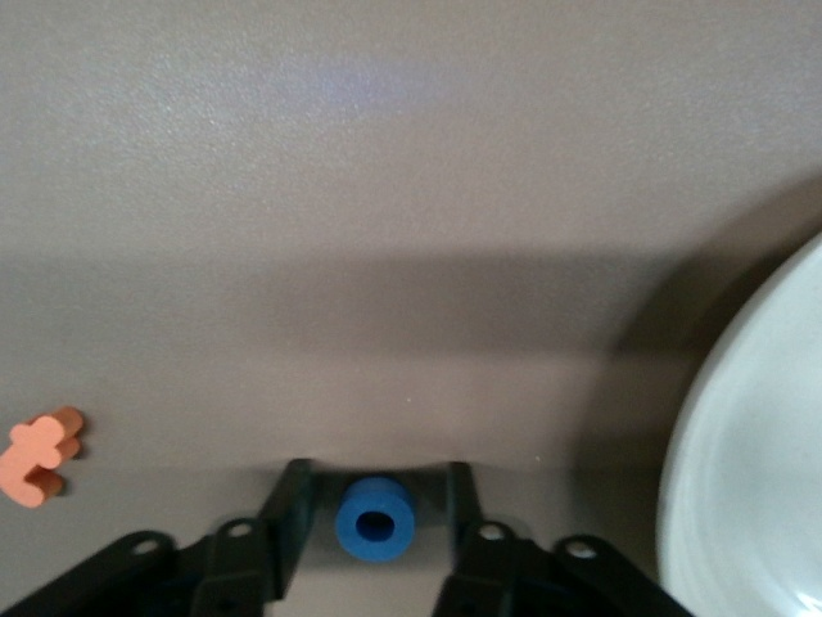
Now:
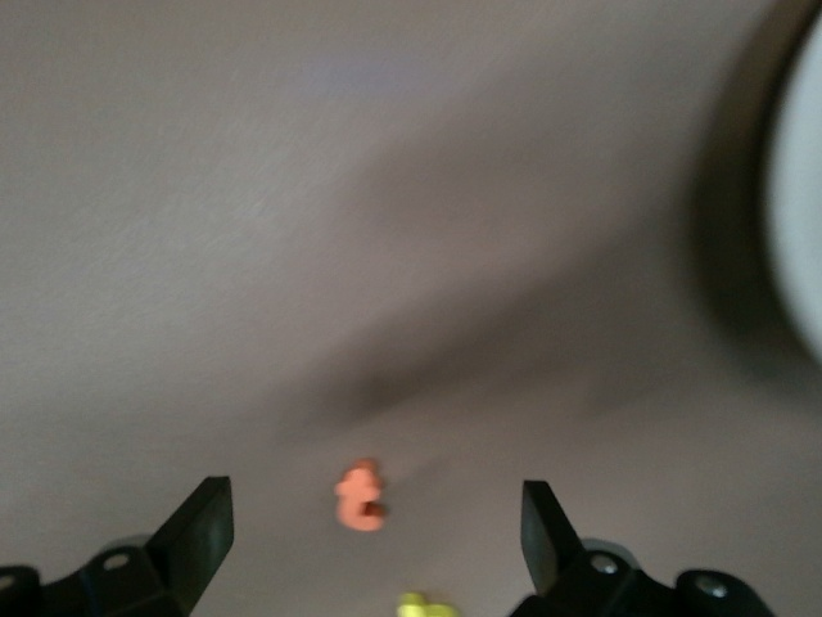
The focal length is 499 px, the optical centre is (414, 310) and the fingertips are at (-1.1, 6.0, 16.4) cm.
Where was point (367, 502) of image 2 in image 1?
[41, 467]
